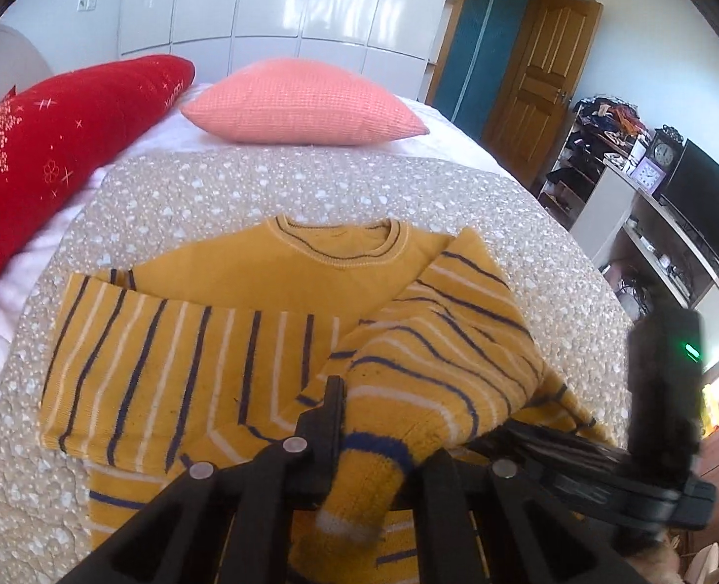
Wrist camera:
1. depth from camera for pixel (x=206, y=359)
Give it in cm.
18.6 centimetres
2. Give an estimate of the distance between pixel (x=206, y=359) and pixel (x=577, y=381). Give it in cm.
35.4 centimetres
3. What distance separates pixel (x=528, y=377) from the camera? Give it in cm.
20.8 centimetres
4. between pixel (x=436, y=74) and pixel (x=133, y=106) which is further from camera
pixel (x=436, y=74)
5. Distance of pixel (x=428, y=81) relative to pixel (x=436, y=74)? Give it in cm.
12.9 centimetres
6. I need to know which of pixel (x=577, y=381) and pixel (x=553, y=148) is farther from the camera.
pixel (x=553, y=148)
